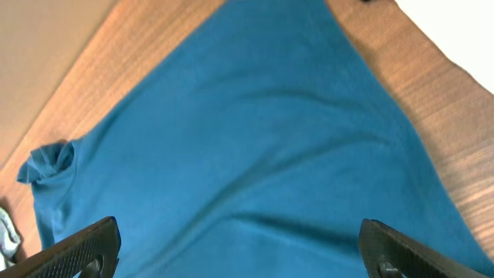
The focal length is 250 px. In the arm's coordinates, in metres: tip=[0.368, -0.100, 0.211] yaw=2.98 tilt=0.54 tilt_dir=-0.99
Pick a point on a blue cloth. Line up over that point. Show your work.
Blue cloth: pixel (256, 150)
Spot straight below the gripper: (315, 161)
Gap right in the picture ≈ -0.076 m
Gap up in the picture ≈ 0.011 m
Picture right, in the arm's axes = (cos(yaw), sin(yaw)) = (cos(2.98), sin(2.98)) = (-0.987, 0.161)
Picture up, in the arm's axes = (-sin(yaw), cos(yaw)) = (-0.161, -0.987)
Move = gap right × picture right + gap up × picture up = -0.076 × (-0.987, 0.161) + 0.011 × (-0.161, -0.987) = (0.073, -0.023) m
Target = tip + move = (0.368, -0.100) + (0.073, -0.023) = (0.441, -0.123) m
Length of the move = √(0.073² + (-0.023)²) = 0.077 m
Lined up already (within 0.02 m)? 0.077 ≥ 0.02, so no
